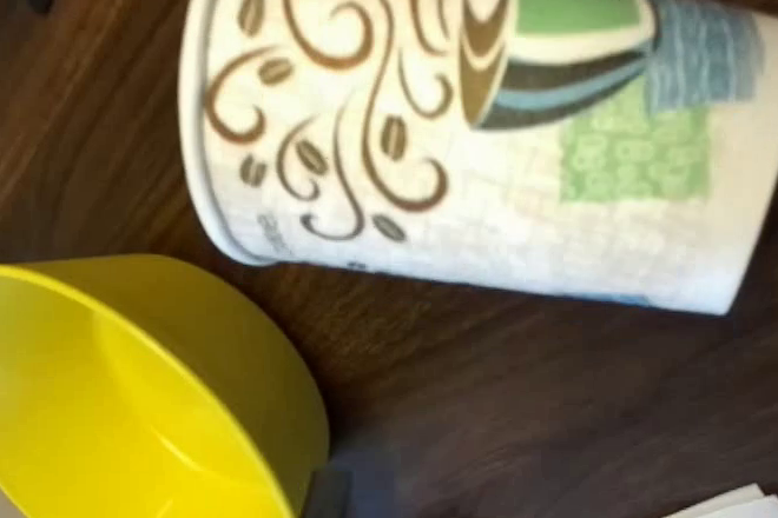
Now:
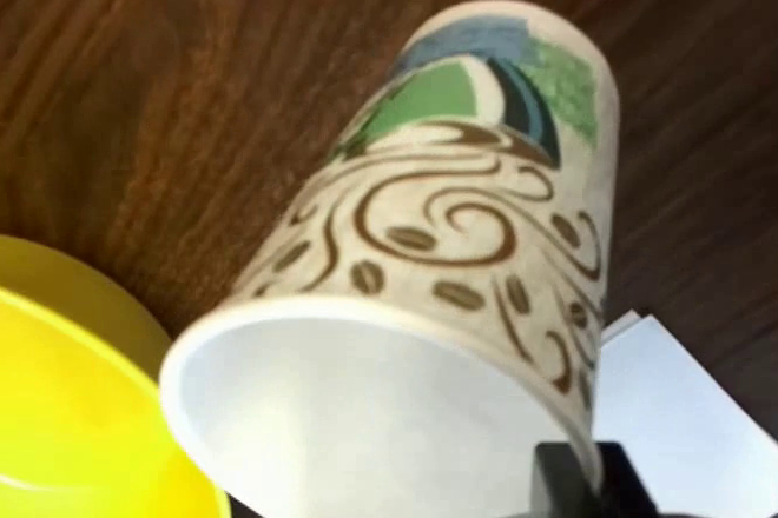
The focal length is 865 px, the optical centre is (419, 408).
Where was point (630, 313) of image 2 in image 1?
[750, 487]
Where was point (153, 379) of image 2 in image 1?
[246, 434]
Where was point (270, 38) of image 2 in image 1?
hidden
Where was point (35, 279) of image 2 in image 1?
[184, 323]
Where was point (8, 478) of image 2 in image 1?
[184, 456]
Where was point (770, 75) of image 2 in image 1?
out of view
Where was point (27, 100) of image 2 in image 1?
hidden
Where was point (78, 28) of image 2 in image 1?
hidden
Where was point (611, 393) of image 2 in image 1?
out of view
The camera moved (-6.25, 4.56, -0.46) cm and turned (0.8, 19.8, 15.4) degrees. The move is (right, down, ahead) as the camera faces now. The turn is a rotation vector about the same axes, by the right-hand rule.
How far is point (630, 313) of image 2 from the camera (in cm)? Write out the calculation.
Same point in image 1: (750, 487)
Lens distortion: small
With the camera's turn undone = (750, 487) rotated by (-0.8, -19.8, -15.4) degrees = (449, 447)
Disparity in x = 449 − 630 = -181 px
Pixels from centre = 449 − 419 = 30 px
Depth = (focal length × move right − pixels from centre × move ahead) ÷ disparity = (865 × (-6.25) − 30 × (-0.46)) ÷ (-181) = (-5406.25 − (-13.8)) ÷ (-181) = -5392.45 ÷ (-181) = 29.8 cm
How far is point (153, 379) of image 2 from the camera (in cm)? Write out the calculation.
Same point in image 1: (246, 434)
Lens distortion: small
With the camera's turn undone = (246, 434) rotated by (-0.8, -19.8, -15.4) degrees = (-81, 546)
Disparity in x = -81 − 153 = -234 px
Pixels from centre = -81 − 419 = -500 px
Depth = (focal length × move right − pixels from centre × move ahead) ÷ disparity = (865 × (-6.25) − (-500) × (-0.46)) ÷ (-234) = (-5406.25 − 230) ÷ (-234) = -5636.25 ÷ (-234) = 24.1 cm
